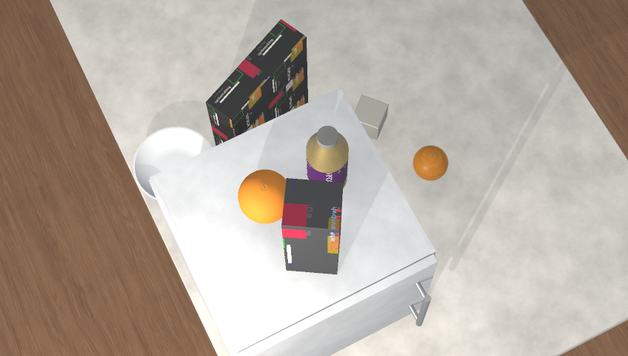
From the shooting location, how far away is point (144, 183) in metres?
1.884

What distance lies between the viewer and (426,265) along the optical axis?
1.561 meters

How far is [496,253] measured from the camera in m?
1.852

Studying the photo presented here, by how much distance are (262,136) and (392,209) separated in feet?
0.755

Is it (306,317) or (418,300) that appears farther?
(418,300)

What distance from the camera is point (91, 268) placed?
2760mm

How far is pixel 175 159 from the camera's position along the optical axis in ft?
6.288

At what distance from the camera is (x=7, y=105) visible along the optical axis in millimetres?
2932

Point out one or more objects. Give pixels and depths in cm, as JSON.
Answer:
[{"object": "box", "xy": [312, 225], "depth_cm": 137.2}]

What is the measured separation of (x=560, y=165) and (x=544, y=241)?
0.489 ft

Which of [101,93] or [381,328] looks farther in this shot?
[101,93]

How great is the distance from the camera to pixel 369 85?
6.472 ft

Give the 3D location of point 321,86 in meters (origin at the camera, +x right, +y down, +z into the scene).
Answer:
(0.013, -0.169, 1.973)

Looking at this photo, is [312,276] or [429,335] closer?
[312,276]

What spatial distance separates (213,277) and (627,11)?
190.1cm

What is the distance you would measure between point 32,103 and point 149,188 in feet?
3.860

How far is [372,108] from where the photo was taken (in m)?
1.898

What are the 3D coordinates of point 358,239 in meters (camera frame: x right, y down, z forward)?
(0.065, 0.090, 1.577)
